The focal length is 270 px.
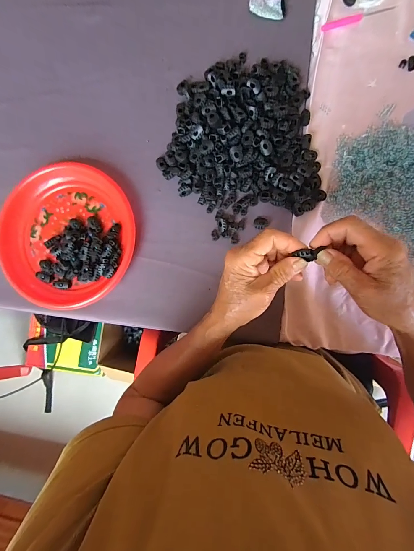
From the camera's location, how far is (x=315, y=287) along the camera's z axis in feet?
1.326

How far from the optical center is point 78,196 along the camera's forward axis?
0.482 metres

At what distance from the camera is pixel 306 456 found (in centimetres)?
20.9

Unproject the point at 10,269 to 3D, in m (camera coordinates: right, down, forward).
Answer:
(-0.317, -0.008, 0.479)

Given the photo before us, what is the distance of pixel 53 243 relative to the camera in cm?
47.8

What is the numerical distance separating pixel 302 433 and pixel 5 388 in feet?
3.869

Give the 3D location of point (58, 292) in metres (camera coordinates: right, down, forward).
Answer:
(-0.227, 0.027, 0.449)

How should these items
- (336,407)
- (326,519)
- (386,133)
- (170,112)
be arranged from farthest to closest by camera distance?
(170,112), (386,133), (336,407), (326,519)

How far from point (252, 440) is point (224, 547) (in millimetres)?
72

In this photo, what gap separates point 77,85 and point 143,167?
9.89 inches

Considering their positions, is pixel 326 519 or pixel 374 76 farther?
pixel 374 76

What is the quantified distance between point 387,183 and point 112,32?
0.490 meters

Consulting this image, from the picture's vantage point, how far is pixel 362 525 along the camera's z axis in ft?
0.530

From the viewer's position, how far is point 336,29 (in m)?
0.417

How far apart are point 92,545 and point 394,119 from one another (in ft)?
1.893

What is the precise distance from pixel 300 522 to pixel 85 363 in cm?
91.5

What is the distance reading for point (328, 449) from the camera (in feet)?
0.708

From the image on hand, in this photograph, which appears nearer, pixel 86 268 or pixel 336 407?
pixel 336 407

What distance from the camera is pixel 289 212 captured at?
415 millimetres

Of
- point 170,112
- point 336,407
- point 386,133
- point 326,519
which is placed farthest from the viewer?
point 170,112

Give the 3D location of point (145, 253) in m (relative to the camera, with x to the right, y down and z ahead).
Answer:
(-0.095, -0.035, 0.447)

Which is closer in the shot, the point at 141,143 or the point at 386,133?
the point at 386,133

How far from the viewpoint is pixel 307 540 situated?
152mm
